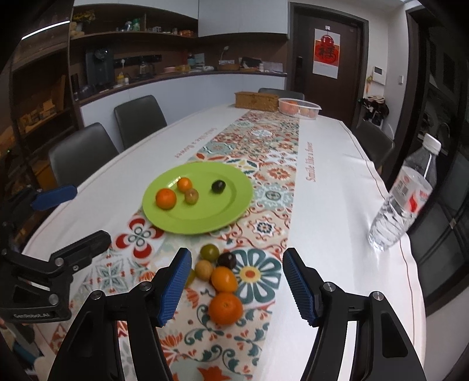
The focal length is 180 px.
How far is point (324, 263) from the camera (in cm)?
24.4
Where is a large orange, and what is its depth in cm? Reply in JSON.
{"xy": [225, 307], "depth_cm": 17.0}
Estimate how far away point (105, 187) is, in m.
0.389
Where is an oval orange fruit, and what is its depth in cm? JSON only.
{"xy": [223, 281], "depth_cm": 20.1}
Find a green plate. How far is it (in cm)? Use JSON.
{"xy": [214, 210], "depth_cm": 32.0}
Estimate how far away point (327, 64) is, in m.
1.534
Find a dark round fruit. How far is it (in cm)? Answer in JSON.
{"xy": [227, 259], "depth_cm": 22.5}
